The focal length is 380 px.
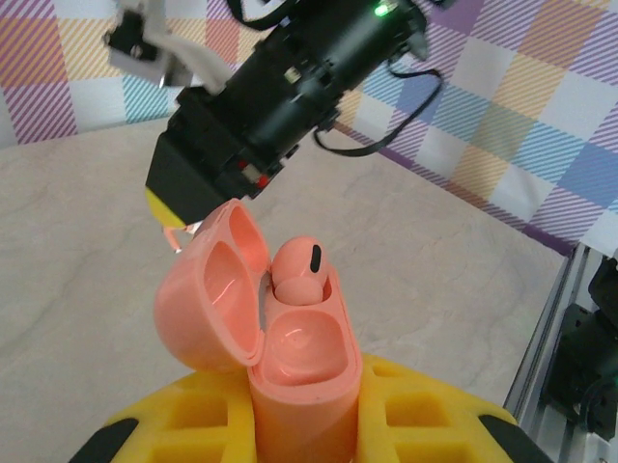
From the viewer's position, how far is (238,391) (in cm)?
6.8

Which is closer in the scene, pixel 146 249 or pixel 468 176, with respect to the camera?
pixel 146 249

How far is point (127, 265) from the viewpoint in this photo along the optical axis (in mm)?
428

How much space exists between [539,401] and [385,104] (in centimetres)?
64.3

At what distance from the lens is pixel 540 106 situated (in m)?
0.66

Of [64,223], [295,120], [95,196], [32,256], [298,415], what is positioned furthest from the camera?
[95,196]

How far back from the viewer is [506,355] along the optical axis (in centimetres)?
44.5

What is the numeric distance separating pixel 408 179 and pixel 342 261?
12.15 inches

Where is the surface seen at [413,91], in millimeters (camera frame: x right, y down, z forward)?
(231, -297, 790)

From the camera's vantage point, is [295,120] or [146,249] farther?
[146,249]

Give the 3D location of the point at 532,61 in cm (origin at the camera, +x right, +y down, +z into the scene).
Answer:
(39.1, -29.3, 64.1)

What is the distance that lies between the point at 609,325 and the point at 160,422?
51.9 centimetres

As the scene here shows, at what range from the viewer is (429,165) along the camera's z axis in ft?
2.71

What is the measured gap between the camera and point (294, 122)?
21.8 cm

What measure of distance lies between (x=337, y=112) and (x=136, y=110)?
1.935 feet

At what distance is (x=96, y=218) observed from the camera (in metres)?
0.47

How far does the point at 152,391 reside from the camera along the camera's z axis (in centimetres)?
32.8
